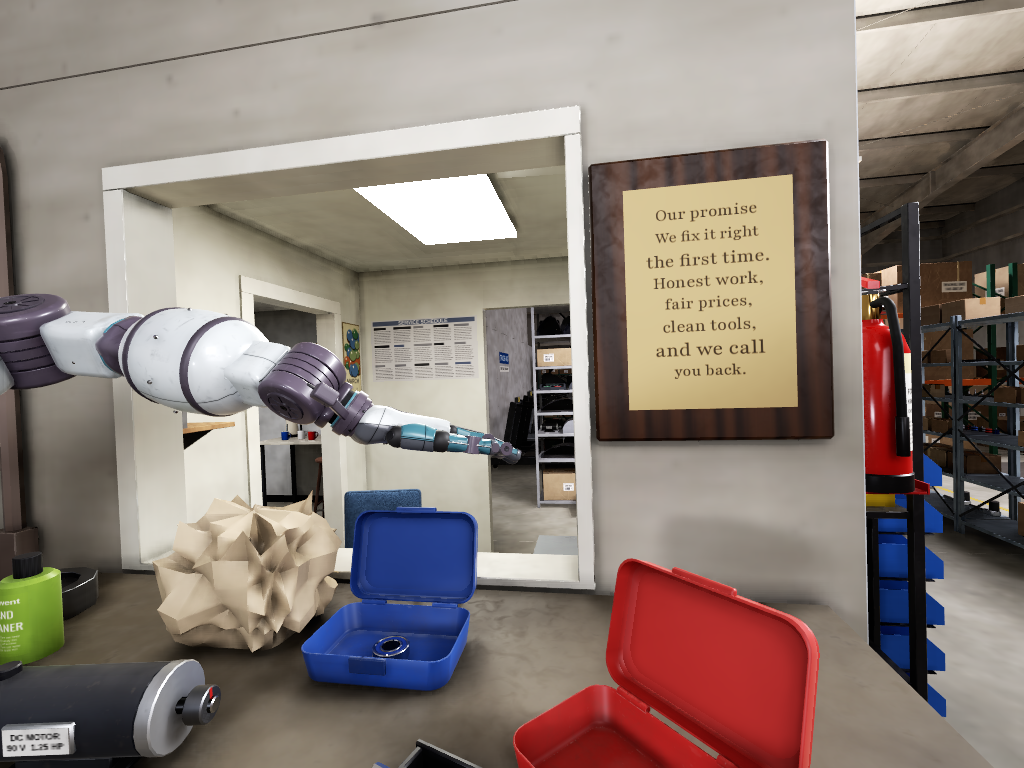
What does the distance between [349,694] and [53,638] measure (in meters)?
0.506

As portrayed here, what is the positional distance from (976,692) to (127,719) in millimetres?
3167

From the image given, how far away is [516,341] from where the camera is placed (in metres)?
12.040

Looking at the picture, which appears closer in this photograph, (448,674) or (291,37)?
(448,674)

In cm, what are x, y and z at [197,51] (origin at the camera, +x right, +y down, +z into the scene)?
(-65.4, -69.2, 95.7)

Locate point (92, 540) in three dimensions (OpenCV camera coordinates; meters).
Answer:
(-0.940, 0.351, 1.031)

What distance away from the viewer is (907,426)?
31.74 inches

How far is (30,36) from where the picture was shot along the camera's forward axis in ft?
3.367

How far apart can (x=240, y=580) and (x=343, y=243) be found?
2.719 metres

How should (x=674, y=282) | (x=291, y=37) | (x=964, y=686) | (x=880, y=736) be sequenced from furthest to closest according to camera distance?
(x=964, y=686), (x=291, y=37), (x=674, y=282), (x=880, y=736)

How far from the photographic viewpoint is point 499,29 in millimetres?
851

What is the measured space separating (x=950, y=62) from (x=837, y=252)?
33.706 ft

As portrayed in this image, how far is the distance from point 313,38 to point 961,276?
10100 mm

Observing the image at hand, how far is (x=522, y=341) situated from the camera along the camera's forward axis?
13119 mm

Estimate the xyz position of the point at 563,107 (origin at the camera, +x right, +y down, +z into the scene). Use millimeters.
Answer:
(92, -495, 824)

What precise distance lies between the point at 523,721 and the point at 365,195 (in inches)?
85.35

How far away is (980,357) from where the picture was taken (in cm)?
801.3

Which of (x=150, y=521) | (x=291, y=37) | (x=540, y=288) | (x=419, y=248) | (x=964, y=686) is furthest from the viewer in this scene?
(x=540, y=288)

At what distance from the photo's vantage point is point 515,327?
1194.6 centimetres

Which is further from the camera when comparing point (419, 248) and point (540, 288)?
point (540, 288)

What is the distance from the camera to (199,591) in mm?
678

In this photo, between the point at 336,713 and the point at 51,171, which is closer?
the point at 336,713

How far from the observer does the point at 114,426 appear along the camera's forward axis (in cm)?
101.4
